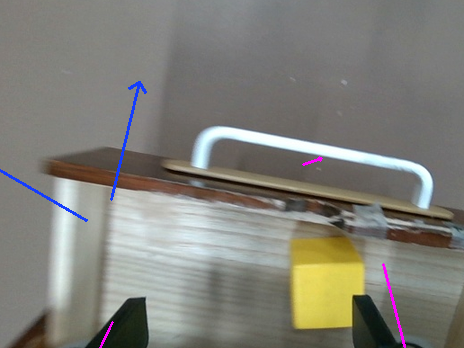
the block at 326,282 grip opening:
5 centimeters.
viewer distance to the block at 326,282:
23 centimeters.
